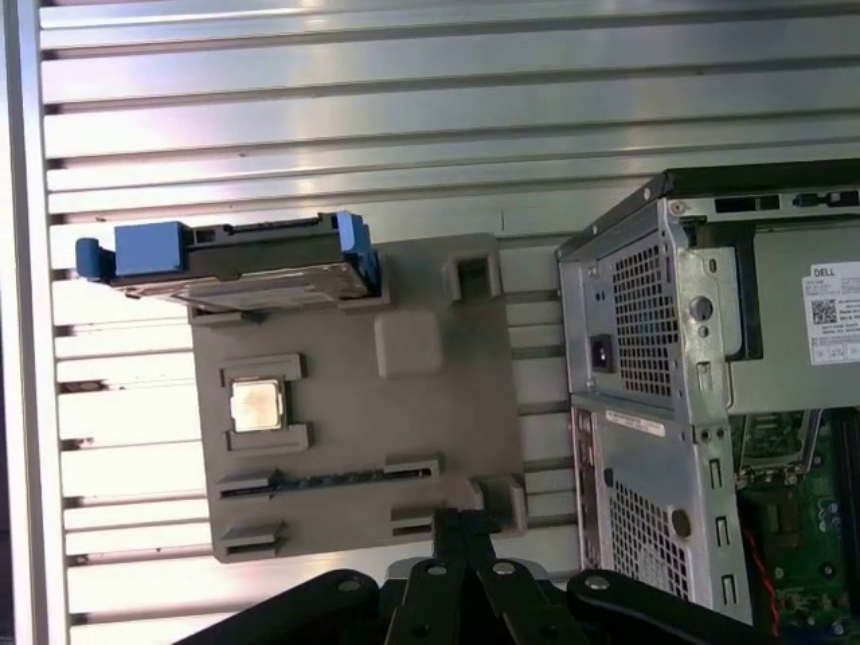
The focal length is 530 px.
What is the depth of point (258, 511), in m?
0.36
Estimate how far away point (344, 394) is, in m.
0.37
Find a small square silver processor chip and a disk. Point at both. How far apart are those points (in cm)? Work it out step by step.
Small square silver processor chip: pixel (254, 405), depth ≈ 35.2 cm
Disk: pixel (229, 262), depth ≈ 22.1 cm
Difference in the image plane ≈ 8.4 cm
Depth difference = 35.2 - 22.1 = 13.1 cm
Total distance = √(difference in the image plane² + depth difference²) = √(8.4² + 13.1²) = 15.6 cm
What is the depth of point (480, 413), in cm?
37.0
